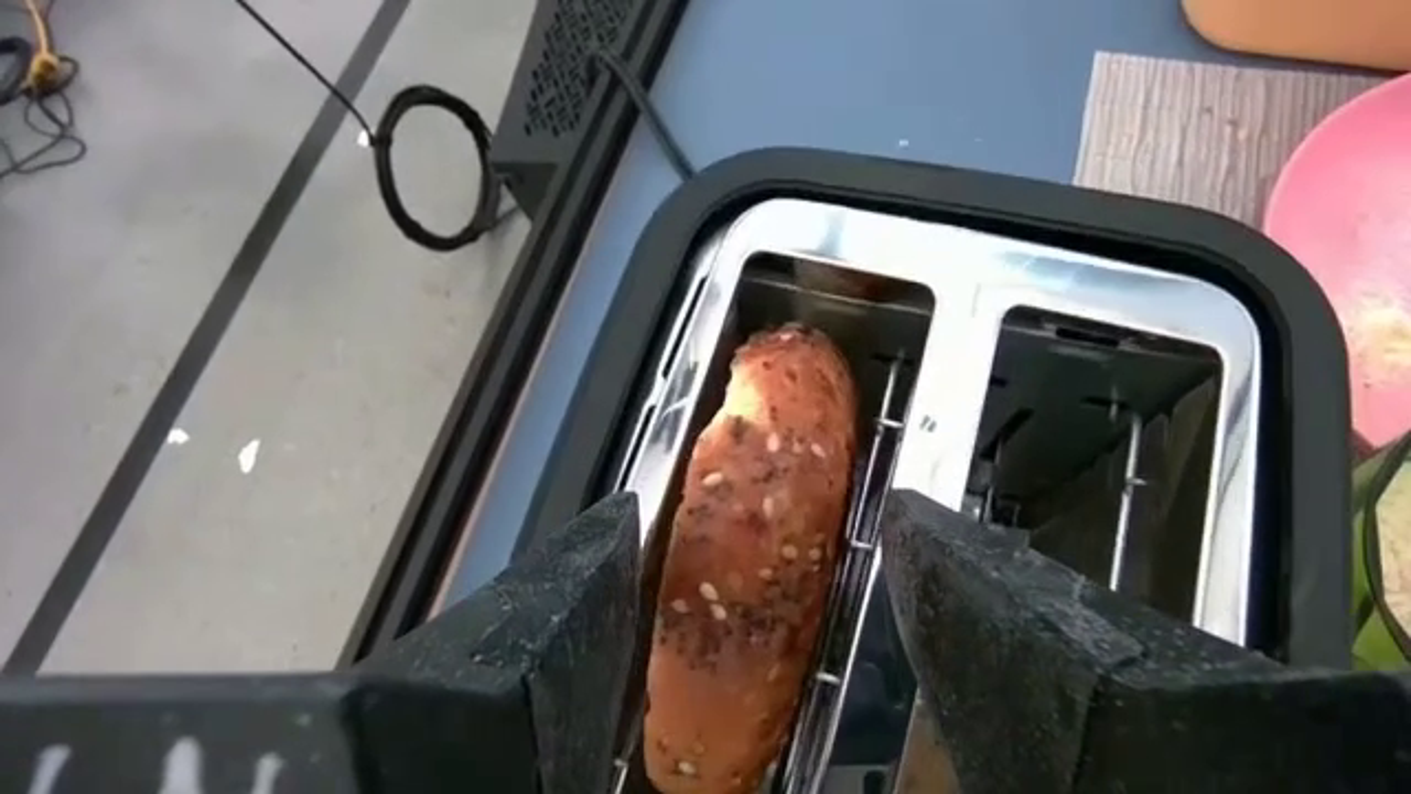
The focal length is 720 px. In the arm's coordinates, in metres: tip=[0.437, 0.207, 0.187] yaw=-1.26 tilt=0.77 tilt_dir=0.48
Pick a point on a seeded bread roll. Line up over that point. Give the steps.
Seeded bread roll: at (750, 541)
Where the gripper would land: (777, 528)
Offset right in the image ≈ -0.002 m
Offset up in the image ≈ -0.004 m
Image right, in the arm's axes = (cos(yaw), sin(yaw)) = (cos(-1.26), sin(-1.26)) = (0.306, -0.952)
Image up, in the arm's axes = (-sin(yaw), cos(yaw)) = (0.952, 0.306)
Move = offset right × image right + offset up × image up = -0.002 × (0.306, -0.952) + (-0.004) × (0.952, 0.306) = (-0.004, 0.001) m
New position = tip + move = (0.437, 0.207) + (-0.004, 0.001) = (0.433, 0.208) m
Distance to move = √((-0.004)² + 0.001²) = 0.004 m
Lined up already (within 0.02 m)? 0.004 < 0.02, so yes
